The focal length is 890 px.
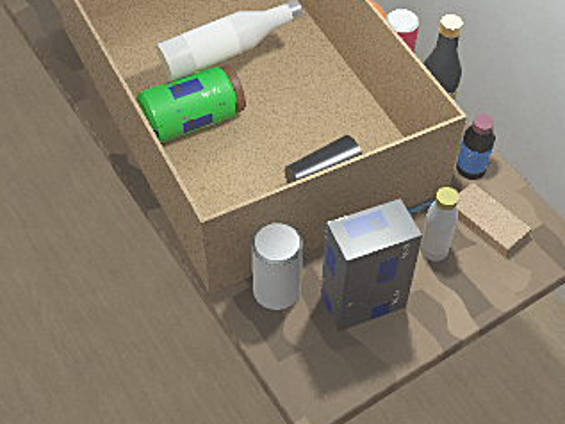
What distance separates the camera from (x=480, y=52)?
5.921ft

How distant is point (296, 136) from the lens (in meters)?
1.423

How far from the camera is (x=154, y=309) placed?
1929 mm

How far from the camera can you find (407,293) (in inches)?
47.53

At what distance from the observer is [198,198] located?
53.08 inches

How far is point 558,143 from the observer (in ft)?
5.611

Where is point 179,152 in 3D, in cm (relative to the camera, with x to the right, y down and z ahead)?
(-15.9, -9.3, 140.1)

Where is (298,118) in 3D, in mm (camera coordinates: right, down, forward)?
(26, -151, 1445)

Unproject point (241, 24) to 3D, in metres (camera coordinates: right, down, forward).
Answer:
(-0.062, -0.288, 1.376)

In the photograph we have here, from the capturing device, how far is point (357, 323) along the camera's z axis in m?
1.220

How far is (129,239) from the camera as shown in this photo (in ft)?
6.677

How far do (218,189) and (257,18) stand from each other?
273 mm

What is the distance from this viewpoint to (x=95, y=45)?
1338 millimetres
